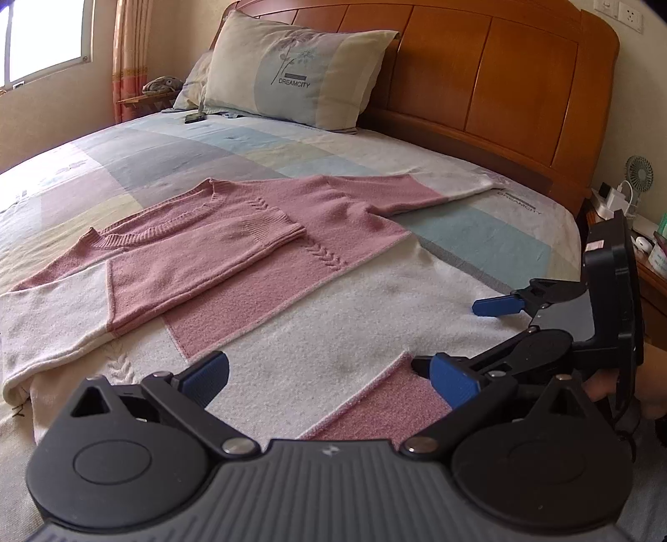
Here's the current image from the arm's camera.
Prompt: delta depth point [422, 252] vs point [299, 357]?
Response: 12.4 cm.

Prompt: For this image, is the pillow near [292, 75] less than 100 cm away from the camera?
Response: Yes.

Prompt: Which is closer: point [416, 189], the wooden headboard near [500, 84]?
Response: Point [416, 189].

